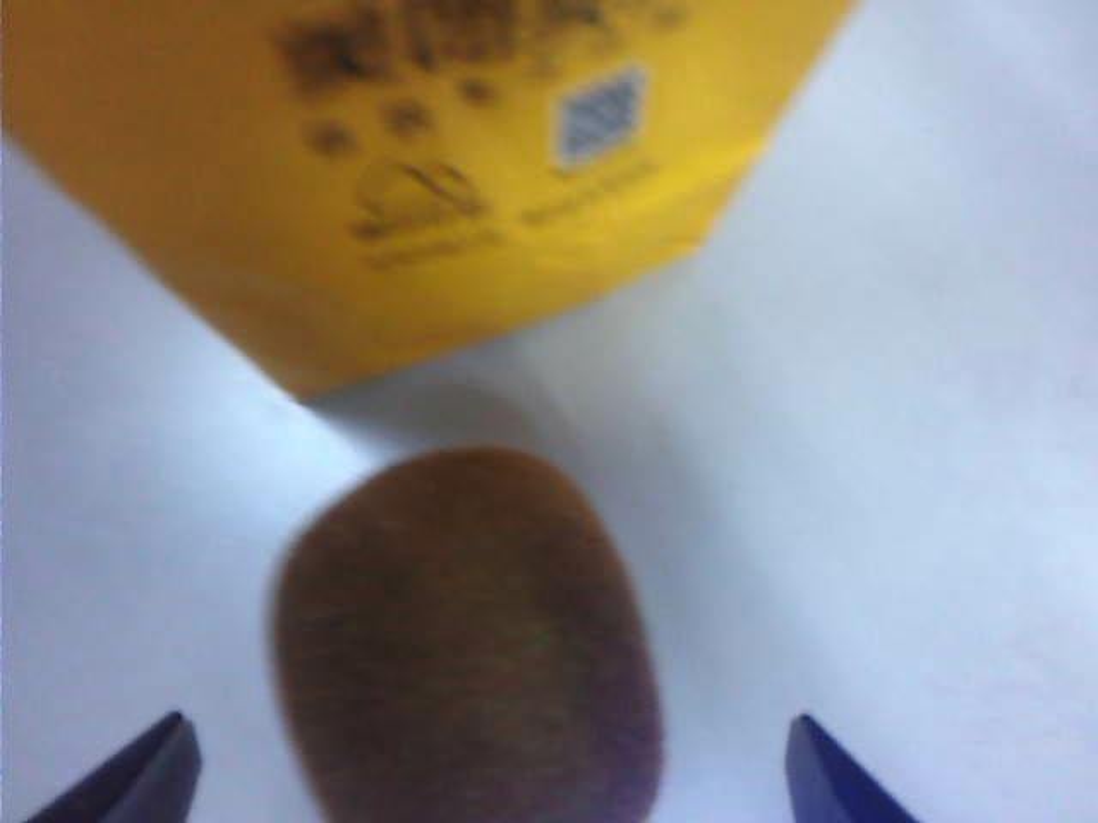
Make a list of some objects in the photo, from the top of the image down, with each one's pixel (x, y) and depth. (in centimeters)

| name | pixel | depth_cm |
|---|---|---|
| yellow box | [345, 191] | 8.7 |
| brown oval object | [460, 638] | 11.0 |

